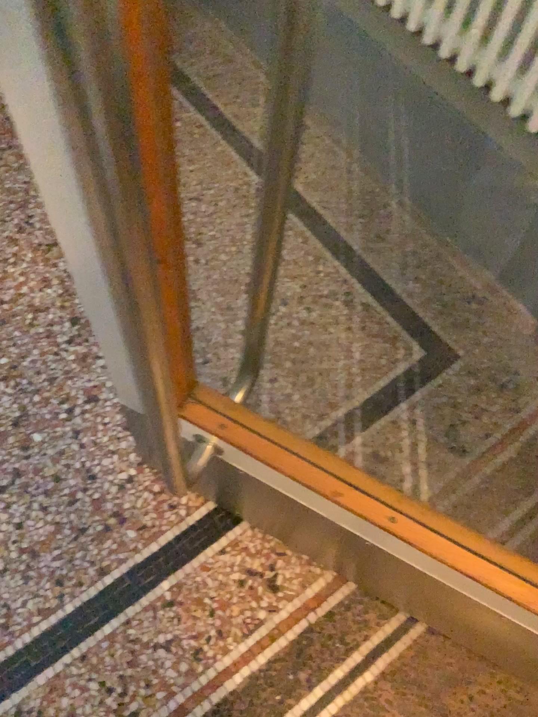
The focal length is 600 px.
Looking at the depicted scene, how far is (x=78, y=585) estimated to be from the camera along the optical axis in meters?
1.07

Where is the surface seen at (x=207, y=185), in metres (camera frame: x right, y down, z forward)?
(-0.15, -0.43, 1.53)

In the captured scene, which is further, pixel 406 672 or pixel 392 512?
pixel 406 672

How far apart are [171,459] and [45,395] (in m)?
0.73

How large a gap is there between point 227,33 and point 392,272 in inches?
37.0

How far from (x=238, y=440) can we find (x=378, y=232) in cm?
88

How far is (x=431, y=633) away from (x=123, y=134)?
3.55 ft

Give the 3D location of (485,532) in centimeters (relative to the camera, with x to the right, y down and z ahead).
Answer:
(43, 35, 117)

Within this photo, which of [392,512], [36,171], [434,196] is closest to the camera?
[36,171]

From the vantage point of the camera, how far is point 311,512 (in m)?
0.87

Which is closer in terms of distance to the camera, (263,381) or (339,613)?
(339,613)

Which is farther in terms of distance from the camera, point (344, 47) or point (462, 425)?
point (344, 47)

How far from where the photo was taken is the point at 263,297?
2.30ft

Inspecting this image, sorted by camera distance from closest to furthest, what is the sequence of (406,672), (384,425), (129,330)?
(129,330) < (406,672) < (384,425)

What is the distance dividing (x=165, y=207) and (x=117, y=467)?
0.81 meters

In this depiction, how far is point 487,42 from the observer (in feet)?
3.52

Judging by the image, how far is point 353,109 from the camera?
5.05ft

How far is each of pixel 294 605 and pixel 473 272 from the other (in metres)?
0.88

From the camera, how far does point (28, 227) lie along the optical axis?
145 centimetres

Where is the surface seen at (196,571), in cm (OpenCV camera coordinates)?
(-13, 40, 109)

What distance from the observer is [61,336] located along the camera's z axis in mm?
1301

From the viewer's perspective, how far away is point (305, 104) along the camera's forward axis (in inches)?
62.8

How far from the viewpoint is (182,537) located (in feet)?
3.66
